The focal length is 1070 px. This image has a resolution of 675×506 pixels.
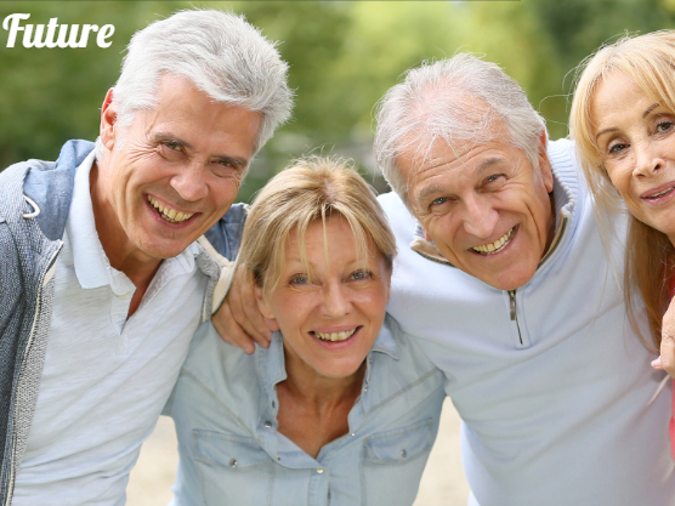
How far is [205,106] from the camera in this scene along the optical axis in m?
2.25

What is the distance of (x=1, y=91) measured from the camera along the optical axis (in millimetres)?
16494

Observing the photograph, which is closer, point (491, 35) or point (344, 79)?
point (344, 79)

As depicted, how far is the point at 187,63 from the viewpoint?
2239 mm

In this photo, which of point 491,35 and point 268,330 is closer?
point 268,330

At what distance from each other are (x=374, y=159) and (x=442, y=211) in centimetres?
27

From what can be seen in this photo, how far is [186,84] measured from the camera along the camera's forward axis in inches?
88.6

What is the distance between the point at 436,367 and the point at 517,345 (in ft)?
0.77

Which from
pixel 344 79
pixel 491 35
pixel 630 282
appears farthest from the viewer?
pixel 491 35

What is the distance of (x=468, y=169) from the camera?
2.31m

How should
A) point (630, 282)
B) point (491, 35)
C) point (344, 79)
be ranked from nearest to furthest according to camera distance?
point (630, 282), point (344, 79), point (491, 35)

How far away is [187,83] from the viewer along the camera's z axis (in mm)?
2248

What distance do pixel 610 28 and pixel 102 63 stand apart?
11.1m

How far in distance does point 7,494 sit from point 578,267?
1330mm

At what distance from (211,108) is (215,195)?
0.61 feet

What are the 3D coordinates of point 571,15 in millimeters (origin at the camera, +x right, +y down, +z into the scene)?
(5509, -5610, 24922)

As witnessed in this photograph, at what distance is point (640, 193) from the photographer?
6.73ft

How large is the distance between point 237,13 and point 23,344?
2.80ft

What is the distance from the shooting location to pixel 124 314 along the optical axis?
2.40 meters

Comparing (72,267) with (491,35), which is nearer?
(72,267)

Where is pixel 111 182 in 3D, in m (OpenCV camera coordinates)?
(-0.48, -0.15, 2.36)

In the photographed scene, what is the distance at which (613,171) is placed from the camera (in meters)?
2.09

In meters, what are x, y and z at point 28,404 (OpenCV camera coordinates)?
(-0.63, 0.31, 2.27)
